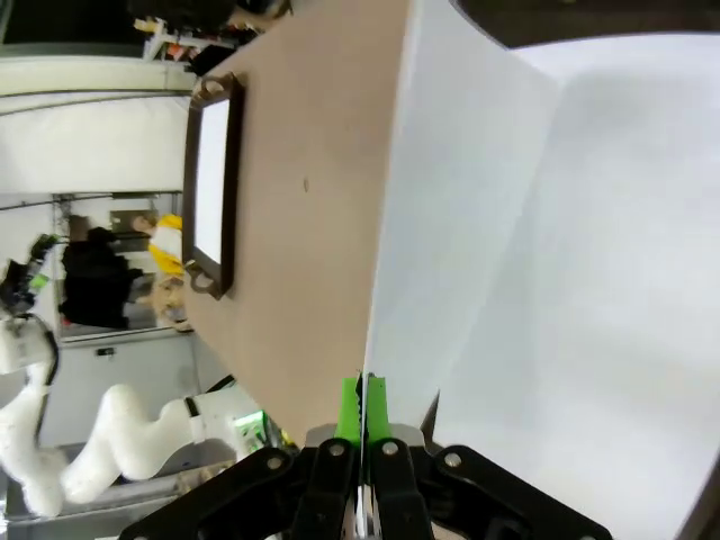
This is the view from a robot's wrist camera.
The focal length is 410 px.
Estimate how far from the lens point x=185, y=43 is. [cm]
Around 239.0 cm.
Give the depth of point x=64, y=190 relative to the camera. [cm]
307.4 cm from the camera.
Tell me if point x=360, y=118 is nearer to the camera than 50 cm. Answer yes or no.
Yes
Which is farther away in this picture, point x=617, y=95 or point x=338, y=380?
Point x=338, y=380 is more distant.
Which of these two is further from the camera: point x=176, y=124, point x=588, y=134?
Farther: point x=176, y=124
